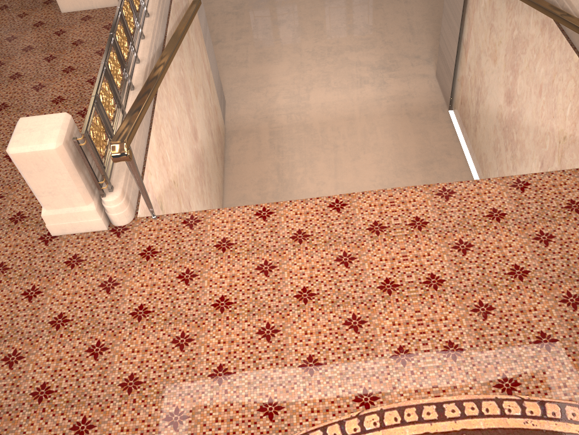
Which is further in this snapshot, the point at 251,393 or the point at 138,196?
the point at 138,196

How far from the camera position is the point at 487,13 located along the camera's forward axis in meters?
7.70

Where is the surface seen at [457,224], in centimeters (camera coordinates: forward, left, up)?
(403, -122, -5)

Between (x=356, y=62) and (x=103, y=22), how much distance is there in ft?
18.5

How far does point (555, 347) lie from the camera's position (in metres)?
3.26

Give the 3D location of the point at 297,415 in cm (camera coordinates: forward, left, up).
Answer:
(313, -5, -115)

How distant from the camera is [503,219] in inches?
158

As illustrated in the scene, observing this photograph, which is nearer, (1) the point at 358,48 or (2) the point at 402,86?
(2) the point at 402,86

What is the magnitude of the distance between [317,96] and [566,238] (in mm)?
7234

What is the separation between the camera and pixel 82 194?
4.14 meters

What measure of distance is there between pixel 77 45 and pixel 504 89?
16.9 feet

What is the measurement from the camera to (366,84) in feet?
34.8

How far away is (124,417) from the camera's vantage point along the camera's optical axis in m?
3.25

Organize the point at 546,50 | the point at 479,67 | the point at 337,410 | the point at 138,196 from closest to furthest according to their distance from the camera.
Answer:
the point at 337,410 → the point at 138,196 → the point at 546,50 → the point at 479,67

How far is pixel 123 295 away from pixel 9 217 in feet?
4.69

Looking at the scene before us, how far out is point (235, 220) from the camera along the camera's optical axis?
4300mm

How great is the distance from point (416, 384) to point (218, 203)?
561 centimetres

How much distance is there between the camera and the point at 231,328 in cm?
361

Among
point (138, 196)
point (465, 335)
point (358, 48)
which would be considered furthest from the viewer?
point (358, 48)

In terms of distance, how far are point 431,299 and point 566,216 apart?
124cm

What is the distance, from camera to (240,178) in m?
9.17

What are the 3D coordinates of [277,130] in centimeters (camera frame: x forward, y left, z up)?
(994, 21, 149)

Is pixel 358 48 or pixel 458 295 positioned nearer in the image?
pixel 458 295
